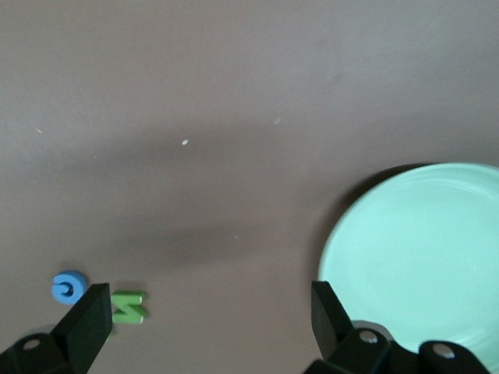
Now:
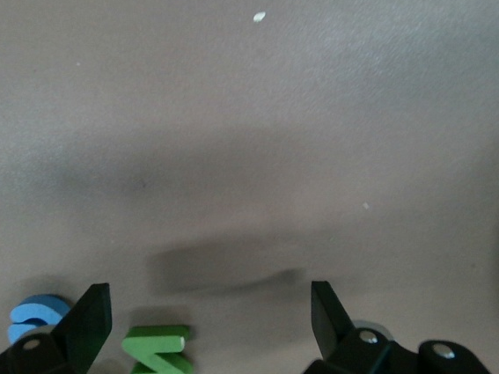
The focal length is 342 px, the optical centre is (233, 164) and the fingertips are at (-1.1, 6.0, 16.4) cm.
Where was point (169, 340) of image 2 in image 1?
[134, 298]
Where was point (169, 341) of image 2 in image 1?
[134, 298]
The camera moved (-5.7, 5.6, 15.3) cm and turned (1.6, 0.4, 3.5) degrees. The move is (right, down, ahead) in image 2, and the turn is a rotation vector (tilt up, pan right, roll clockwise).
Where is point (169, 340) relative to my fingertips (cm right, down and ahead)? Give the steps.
Match in image 1: (134, 298)
Lens distortion: small
With the camera's turn undone = (134, 298) rotated by (-1.6, -0.4, -3.5) degrees = (139, 315)
Parallax in x = 139 - 169 = -30 px
Pixels from centre = 139 - 233 = -94 px
Depth = (focal length * move right - pixels from centre * move ahead) / parallax = (342 * (-5.7) - (-94) * 15.3) / (-30) = (-1949.4 - (-1438.2)) / (-30) = -511.2 / (-30) = 17.0 cm
Right of the camera = (x - centre x) * depth / focal length = (169 - 233) * 17.0 / 342 = -3.2 cm
Down from the camera = (y - centre y) * depth / focal length = (340 - 164) * 17.0 / 342 = 8.7 cm
From the fingertips = (right, down, depth) - fingertips = (-3.2, 8.7, 17.0) - (-1.1, 6.0, 16.4) = (-2.1, 2.7, 0.6) cm
Between the fingers? no
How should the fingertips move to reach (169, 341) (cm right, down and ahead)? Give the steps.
Match in image 1: (134, 298)
Lens distortion: small
With the camera's turn undone = (134, 298) rotated by (-1.6, -0.4, -3.5) degrees = (139, 315)
Parallax in x = 139 - 169 = -30 px
Pixels from centre = 139 - 233 = -94 px
Depth = (focal length * move right - pixels from centre * move ahead) / parallax = (342 * (-5.7) - (-94) * 15.3) / (-30) = (-1949.4 - (-1438.2)) / (-30) = -511.2 / (-30) = 17.0 cm
Right of the camera = (x - centre x) * depth / focal length = (169 - 233) * 17.0 / 342 = -3.2 cm
Down from the camera = (y - centre y) * depth / focal length = (341 - 164) * 17.0 / 342 = 8.8 cm
From the fingertips = (right, down, depth) - fingertips = (-3.2, 8.8, 17.0) - (-1.1, 6.0, 16.4) = (-2.1, 2.8, 0.6) cm
Between the fingers? no
